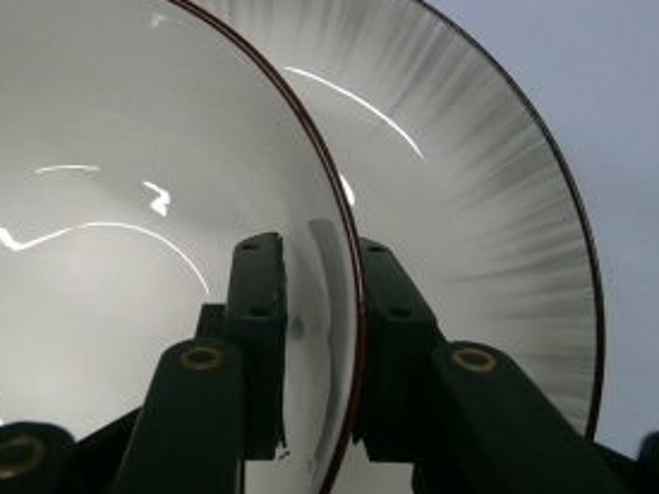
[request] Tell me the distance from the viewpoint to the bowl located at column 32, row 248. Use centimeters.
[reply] Roughly 13 cm.
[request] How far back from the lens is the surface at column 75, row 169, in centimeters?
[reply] The depth is 12 cm.
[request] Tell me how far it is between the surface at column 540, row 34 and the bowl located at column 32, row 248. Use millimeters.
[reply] It's about 161 mm.
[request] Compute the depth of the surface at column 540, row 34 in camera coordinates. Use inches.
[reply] I'd estimate 7 in.
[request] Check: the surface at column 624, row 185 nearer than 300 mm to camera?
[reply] yes
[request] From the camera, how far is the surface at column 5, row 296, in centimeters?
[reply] It's 12 cm away.
